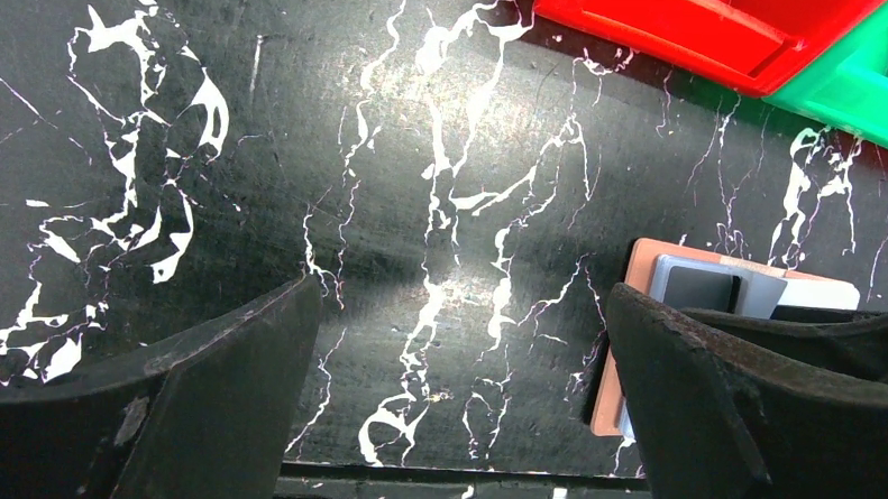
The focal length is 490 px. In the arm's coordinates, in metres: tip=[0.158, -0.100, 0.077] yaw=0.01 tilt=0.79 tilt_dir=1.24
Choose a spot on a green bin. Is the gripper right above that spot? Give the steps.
Green bin: pixel (873, 89)
Going straight down, the gripper lands at: (413, 255)
Offset right in the image ≈ 0.202 m
Offset up in the image ≈ 0.073 m
Image right, in the arm's axes = (cos(yaw), sin(yaw)) = (cos(0.01), sin(0.01)) = (1.000, 0.010)
Image up, in the arm's axes = (-sin(yaw), cos(yaw)) = (-0.010, 1.000)
Move = offset right * image right + offset up * image up = 0.202 * (1.000, 0.010) + 0.073 * (-0.010, 1.000) = (0.201, 0.075) m
Goal = tip + move = (0.158, -0.100) + (0.201, 0.075) = (0.359, -0.025) m
Length of the move = sqrt(0.201^2 + 0.075^2) = 0.215 m
Lined up (within 0.02 m)? 0.215 >= 0.02, so no
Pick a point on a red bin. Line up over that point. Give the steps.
Red bin: pixel (739, 19)
Going straight down, the gripper lands at: (413, 255)
Offset right in the image ≈ 0.120 m
Offset up in the image ≈ 0.096 m
Image right, in the arm's axes = (cos(yaw), sin(yaw)) = (cos(0.01), sin(0.01)) = (1.000, 0.010)
Image up, in the arm's axes = (-sin(yaw), cos(yaw)) = (-0.010, 1.000)
Move = offset right * image right + offset up * image up = 0.120 * (1.000, 0.010) + 0.096 * (-0.010, 1.000) = (0.119, 0.097) m
Goal = tip + move = (0.158, -0.100) + (0.119, 0.097) = (0.277, -0.003) m
Length of the move = sqrt(0.119^2 + 0.097^2) = 0.154 m
Lined up already (within 0.02 m)? 0.154 >= 0.02, so no
